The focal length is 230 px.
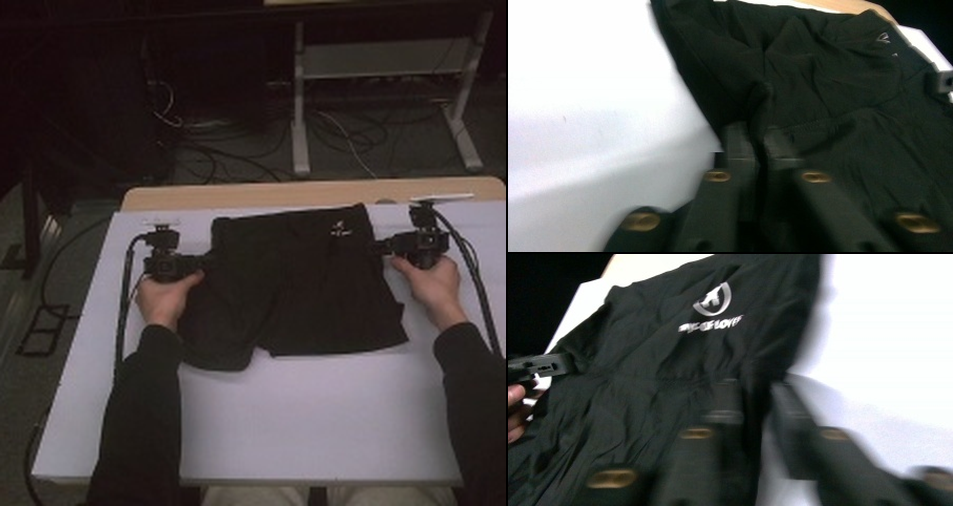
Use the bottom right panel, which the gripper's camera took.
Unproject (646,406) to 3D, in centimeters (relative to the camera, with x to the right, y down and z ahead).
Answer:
(-7.1, 2.3, 19.4)

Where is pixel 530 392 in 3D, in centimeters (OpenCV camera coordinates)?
(-24.8, 1.5, 28.1)

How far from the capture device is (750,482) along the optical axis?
0.340 ft

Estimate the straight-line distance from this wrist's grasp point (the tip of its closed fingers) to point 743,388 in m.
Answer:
0.017

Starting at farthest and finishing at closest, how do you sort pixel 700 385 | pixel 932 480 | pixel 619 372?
pixel 619 372, pixel 700 385, pixel 932 480

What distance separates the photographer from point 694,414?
0.168 meters

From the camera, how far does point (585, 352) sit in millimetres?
279

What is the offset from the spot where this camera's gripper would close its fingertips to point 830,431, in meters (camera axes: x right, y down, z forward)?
(0.024, 0.010, -0.039)

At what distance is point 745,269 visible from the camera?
190 mm

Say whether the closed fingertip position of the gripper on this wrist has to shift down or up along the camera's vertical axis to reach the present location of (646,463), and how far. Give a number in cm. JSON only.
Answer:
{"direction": "down", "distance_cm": 5.6}

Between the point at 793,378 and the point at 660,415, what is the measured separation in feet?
0.360

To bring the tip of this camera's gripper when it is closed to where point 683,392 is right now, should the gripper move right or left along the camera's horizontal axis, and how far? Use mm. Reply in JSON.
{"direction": "left", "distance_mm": 46}

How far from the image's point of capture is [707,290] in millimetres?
211

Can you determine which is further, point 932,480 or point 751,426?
point 751,426

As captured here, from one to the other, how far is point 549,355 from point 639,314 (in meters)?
0.122

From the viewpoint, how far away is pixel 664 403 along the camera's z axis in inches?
7.33

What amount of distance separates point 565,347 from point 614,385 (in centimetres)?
10.8

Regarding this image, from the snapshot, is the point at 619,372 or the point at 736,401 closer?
the point at 736,401

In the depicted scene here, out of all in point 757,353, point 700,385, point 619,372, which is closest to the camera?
point 757,353

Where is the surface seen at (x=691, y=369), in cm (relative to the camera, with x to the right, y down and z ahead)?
(-3.2, -0.9, 18.7)

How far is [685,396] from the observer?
0.179 meters

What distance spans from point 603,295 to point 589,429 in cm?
24.5

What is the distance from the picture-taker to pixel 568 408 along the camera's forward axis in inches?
9.98

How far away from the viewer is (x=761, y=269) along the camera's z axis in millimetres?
182

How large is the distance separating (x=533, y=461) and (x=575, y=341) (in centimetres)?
14.1

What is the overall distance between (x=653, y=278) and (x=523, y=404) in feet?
0.743

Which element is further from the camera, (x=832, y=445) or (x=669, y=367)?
(x=669, y=367)
